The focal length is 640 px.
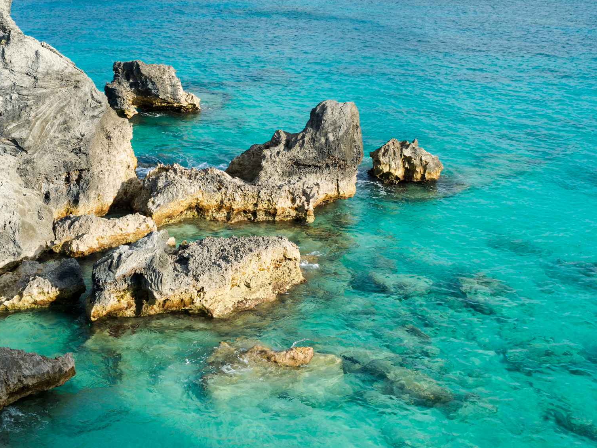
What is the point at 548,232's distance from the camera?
24661mm

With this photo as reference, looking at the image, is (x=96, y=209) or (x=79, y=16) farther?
(x=79, y=16)

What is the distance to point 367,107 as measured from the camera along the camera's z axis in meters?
38.5

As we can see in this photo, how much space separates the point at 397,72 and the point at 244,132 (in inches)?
749

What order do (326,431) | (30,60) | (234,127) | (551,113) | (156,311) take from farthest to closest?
(551,113)
(234,127)
(30,60)
(156,311)
(326,431)

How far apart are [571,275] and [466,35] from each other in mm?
47260

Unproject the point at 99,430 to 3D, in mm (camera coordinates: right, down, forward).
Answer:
(-4052, 4211, 12581)

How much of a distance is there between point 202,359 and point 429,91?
3196 cm

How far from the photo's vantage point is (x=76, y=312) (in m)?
16.4

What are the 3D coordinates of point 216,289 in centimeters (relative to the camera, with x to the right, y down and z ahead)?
(-216, 172, 1665)

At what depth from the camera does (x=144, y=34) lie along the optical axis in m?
58.3

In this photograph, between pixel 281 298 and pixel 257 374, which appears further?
pixel 281 298

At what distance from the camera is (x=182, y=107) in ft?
116

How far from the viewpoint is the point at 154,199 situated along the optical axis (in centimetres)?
2140

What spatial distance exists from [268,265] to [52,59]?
395 inches

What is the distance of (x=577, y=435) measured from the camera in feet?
47.9

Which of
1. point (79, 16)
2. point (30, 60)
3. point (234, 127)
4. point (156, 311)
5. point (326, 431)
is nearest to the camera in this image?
point (326, 431)

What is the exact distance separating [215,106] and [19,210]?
68.6ft

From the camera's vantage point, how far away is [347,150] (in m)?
25.0

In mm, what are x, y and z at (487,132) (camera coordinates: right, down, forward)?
(9702, -4792, 35823)

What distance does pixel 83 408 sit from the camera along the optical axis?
13.1m

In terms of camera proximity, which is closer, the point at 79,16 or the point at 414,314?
the point at 414,314

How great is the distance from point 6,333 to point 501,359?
1232 centimetres
